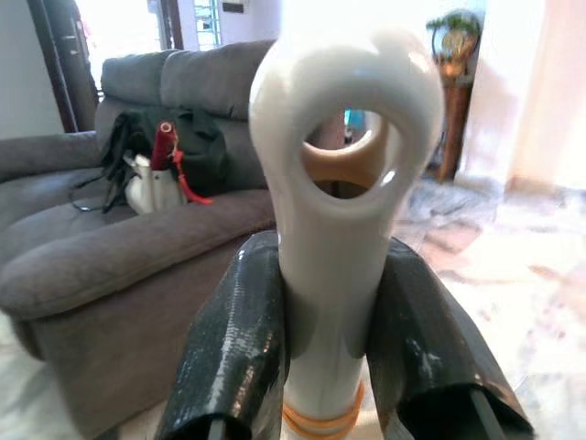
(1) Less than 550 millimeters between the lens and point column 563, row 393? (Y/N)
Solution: N
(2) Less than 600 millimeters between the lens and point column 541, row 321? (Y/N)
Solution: N
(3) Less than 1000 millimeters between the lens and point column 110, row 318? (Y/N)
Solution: Y
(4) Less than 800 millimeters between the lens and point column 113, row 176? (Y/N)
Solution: N
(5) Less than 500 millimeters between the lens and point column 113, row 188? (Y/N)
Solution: N
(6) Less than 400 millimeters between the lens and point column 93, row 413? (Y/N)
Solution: N
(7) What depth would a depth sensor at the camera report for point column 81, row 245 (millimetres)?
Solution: 754
